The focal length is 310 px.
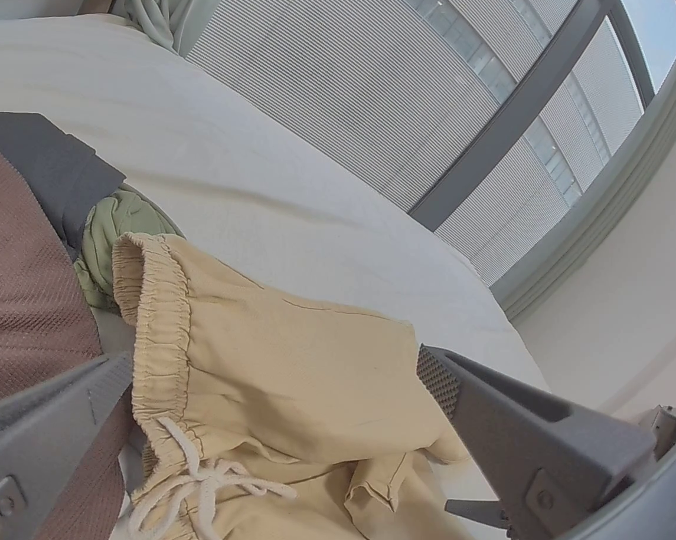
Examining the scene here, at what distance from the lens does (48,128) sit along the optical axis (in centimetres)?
16.7

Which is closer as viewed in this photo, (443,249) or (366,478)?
(366,478)

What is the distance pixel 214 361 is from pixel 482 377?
12.8 cm

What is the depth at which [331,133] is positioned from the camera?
1.203 m

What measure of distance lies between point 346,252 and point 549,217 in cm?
168.7

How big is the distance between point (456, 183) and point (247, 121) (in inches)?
41.82

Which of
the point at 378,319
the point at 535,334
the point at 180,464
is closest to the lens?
the point at 180,464

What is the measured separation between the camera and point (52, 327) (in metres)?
0.125

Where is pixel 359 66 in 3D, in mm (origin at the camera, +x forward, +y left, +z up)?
(1040, -117, 778)

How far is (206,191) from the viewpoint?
37.9 centimetres

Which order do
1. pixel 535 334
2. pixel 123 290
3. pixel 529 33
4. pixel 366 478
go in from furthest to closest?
pixel 535 334 > pixel 529 33 > pixel 366 478 > pixel 123 290

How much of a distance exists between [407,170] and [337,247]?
1.000m

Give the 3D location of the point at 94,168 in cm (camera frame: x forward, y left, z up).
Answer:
(19.8, 20.7, 7.9)

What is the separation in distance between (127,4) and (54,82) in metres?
0.686

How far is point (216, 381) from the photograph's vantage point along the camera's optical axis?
0.516 ft

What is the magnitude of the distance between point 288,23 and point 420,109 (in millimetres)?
664

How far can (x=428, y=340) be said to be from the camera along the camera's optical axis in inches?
22.54

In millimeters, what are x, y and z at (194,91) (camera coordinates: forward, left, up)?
(610, 344, 434)

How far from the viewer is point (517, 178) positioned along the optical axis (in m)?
1.457

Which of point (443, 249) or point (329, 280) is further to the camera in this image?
point (443, 249)

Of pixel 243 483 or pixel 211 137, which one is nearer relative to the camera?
pixel 243 483

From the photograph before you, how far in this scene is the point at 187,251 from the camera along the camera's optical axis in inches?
7.84

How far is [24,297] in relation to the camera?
0.114 meters
